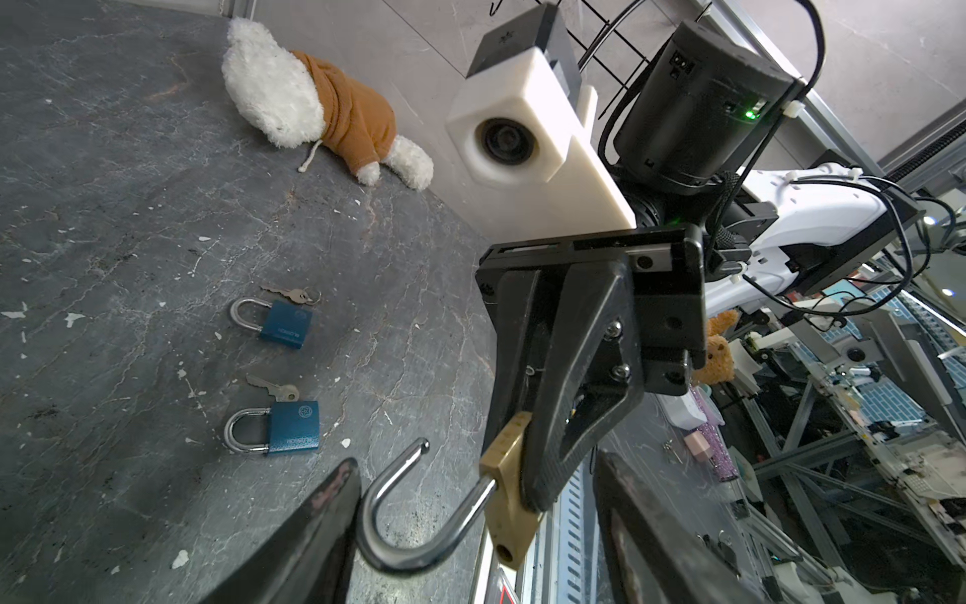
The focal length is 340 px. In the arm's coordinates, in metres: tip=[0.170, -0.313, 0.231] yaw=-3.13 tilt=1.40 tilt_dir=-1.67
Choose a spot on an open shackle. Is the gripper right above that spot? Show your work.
Open shackle: pixel (466, 515)
Spot straight below the gripper: (479, 481)
Gap right in the image ≈ -0.004 m
Gap up in the image ≈ -0.009 m
Image right, in the arm's axes = (cos(yaw), sin(yaw)) = (cos(-3.13), sin(-3.13)) = (-1.000, -0.012)
Image up, in the arm's axes = (-sin(yaw), cos(yaw)) = (0.012, -1.000)
Move = gap right × image right + gap up × image up = -0.004 × (-1.000, -0.012) + (-0.009) × (0.012, -1.000) = (0.004, 0.009) m
Goal = tip + move = (0.170, -0.313) + (0.004, 0.009) = (0.174, -0.304) m
Length of the move = √(0.004² + 0.009²) = 0.010 m
Lined up (within 0.02 m)? 0.010 < 0.02, so yes
